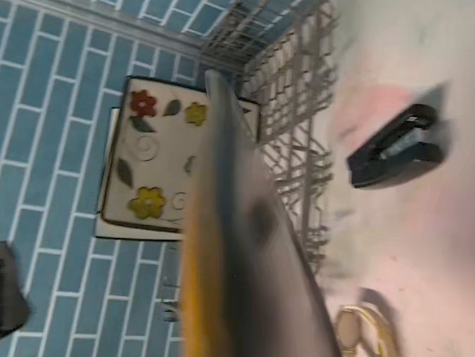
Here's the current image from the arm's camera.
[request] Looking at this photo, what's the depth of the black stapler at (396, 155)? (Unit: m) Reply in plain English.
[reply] The black stapler at (396, 155) is at a depth of 0.388 metres.
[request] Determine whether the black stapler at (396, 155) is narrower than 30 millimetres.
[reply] No.
